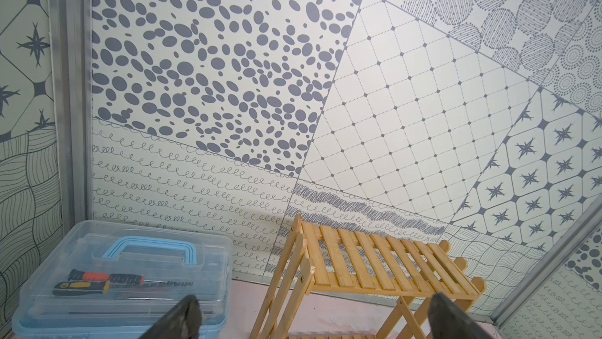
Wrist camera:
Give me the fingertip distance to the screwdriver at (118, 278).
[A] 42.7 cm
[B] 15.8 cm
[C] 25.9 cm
[A] 42.7 cm
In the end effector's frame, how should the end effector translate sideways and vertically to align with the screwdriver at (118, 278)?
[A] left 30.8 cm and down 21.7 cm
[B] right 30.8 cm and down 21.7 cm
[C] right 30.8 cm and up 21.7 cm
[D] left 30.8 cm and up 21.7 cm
[A] left 30.8 cm and down 21.7 cm
